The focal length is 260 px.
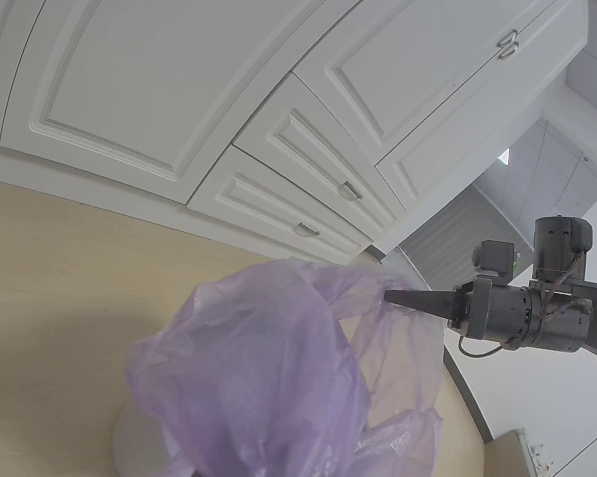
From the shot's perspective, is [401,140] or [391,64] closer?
[391,64]

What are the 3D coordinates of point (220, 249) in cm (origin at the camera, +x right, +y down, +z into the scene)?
(-21.8, 2.7, 69.7)

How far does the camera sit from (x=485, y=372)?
1796mm

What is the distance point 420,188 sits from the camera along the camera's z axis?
95.9cm

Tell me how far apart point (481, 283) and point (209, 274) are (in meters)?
0.541

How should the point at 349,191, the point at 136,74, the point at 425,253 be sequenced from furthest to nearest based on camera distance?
the point at 425,253
the point at 349,191
the point at 136,74

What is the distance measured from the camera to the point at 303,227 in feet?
2.634

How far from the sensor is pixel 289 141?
56.5cm

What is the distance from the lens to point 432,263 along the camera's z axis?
215.37 inches

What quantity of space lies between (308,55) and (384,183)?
49.8 centimetres

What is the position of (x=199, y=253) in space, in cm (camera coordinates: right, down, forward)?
(-24.7, 3.4, 61.3)

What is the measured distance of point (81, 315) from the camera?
0.933ft

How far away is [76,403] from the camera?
0.652 ft

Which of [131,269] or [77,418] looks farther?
[131,269]

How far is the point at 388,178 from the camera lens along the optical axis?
2.714ft

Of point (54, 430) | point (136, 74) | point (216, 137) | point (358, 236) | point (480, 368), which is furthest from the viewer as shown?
point (480, 368)

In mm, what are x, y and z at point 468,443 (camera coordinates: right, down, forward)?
(1229, 1308, 1248)

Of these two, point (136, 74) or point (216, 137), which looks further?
point (216, 137)

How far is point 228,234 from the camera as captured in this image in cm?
70.9

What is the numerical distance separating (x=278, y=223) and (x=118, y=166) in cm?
45.2

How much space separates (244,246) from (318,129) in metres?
0.399

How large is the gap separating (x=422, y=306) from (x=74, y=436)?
413mm

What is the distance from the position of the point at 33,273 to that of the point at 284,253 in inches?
28.53
